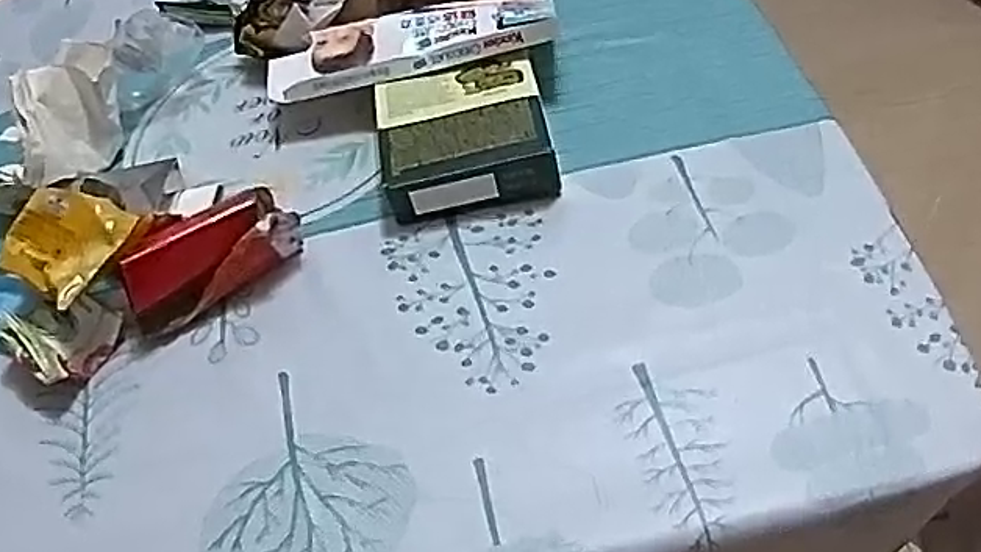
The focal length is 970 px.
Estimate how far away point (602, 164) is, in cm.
50.6
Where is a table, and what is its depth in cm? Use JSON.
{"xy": [356, 460], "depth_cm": 43.2}
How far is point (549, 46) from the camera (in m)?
0.578
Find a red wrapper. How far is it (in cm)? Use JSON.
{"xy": [196, 252], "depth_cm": 47.8}
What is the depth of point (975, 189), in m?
1.277
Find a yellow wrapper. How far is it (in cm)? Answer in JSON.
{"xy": [67, 236], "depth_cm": 49.1}
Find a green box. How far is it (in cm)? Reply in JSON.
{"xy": [466, 139], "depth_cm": 49.3}
